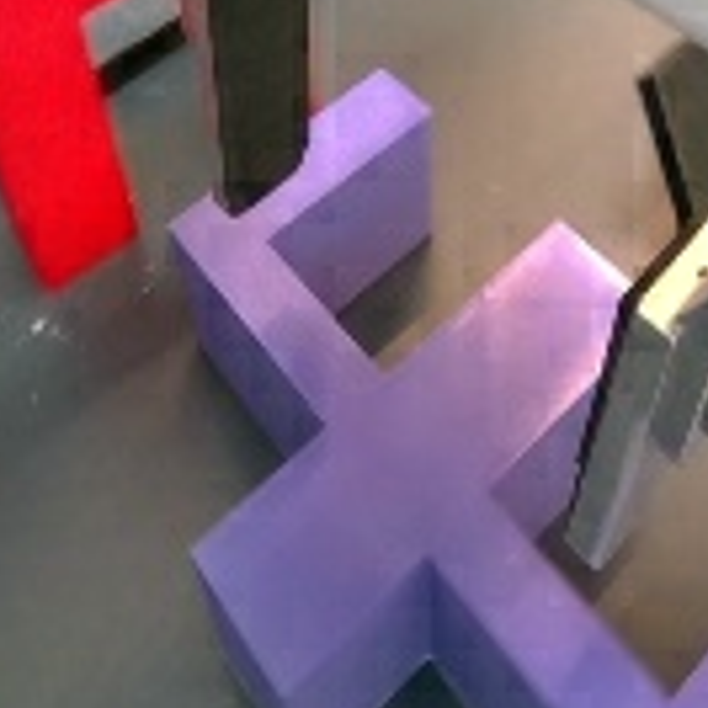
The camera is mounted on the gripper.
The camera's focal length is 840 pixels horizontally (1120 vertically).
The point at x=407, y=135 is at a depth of 0.215 meters.
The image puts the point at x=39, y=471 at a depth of 0.206 meters.
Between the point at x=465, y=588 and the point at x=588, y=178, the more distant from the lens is the point at x=588, y=178.
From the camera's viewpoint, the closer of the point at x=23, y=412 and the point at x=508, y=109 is the point at x=23, y=412.
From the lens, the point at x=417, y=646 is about 0.165 meters away.
